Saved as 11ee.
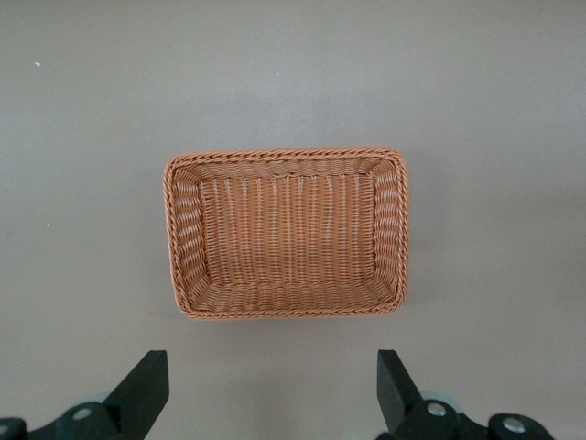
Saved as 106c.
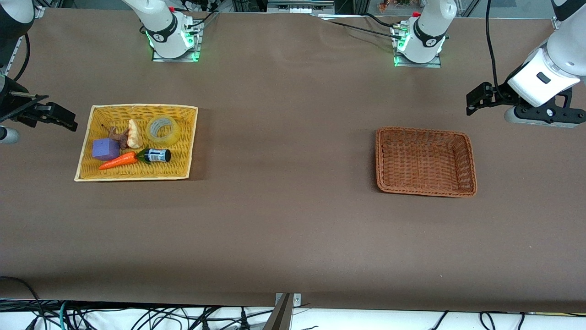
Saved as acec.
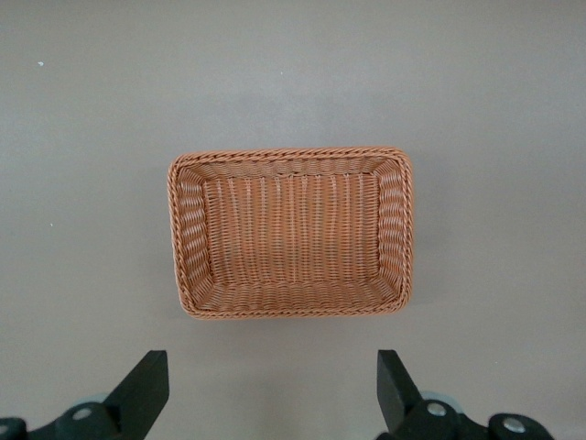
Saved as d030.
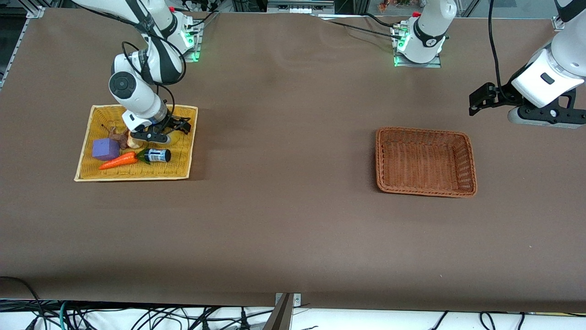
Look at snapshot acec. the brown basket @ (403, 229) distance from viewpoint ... 51.0 centimeters
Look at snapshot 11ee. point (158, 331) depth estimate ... 59.5 centimeters
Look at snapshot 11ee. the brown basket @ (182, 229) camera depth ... 51.6 centimeters
